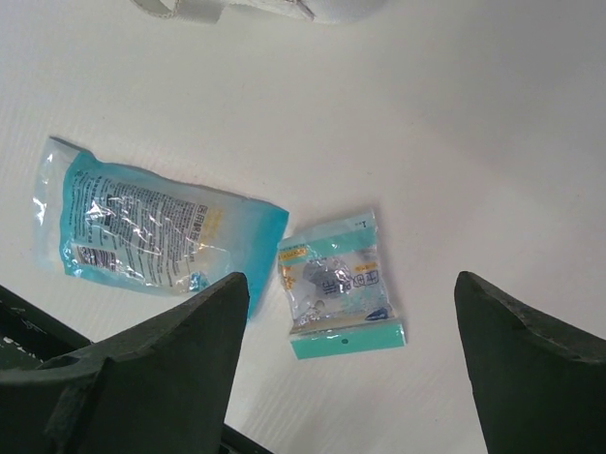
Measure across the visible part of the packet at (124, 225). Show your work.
Physical span: about 17.5 cm
Edges: (33, 198), (269, 269)
Apparent span = sqrt((269 - 33)^2 + (269 - 198)^2) = 246 px
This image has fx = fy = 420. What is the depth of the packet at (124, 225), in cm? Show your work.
Distance from the camera = focal length * physical span / apparent span = 420 * 17.5 / 246 = 29.9 cm
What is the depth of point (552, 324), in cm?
9.5
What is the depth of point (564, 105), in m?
0.234
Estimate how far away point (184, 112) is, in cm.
26.4
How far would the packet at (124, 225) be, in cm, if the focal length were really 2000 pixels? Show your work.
Distance from the camera = focal length * physical span / apparent span = 2000 * 17.5 / 246 = 142.3 cm
